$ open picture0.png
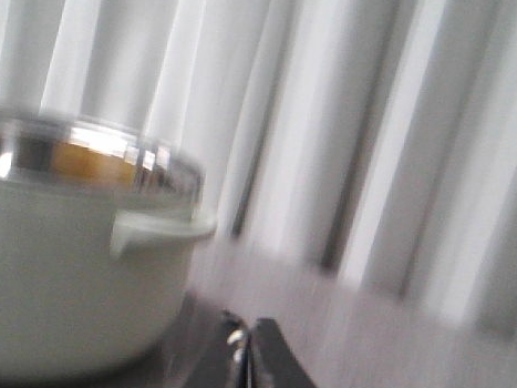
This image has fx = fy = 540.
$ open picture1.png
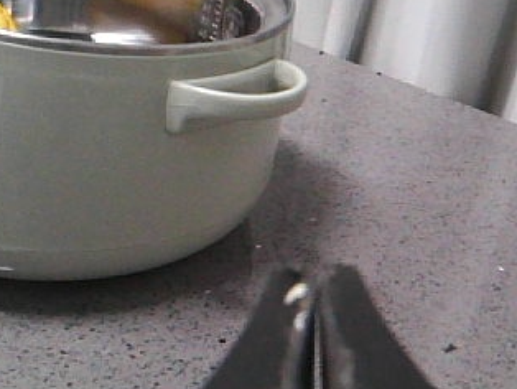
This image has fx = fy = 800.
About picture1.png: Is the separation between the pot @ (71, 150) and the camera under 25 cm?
no
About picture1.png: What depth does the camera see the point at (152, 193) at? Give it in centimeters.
38.3
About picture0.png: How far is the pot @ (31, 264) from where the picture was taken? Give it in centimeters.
30.0
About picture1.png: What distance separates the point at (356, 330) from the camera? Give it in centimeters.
9.2
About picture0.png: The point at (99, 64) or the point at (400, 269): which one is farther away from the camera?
point at (99, 64)
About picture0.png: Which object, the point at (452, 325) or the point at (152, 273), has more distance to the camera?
point at (452, 325)
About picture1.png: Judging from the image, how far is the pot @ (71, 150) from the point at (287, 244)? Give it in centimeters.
16.9
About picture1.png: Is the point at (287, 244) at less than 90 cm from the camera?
yes
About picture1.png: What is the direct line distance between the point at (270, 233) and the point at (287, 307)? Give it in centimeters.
39.4
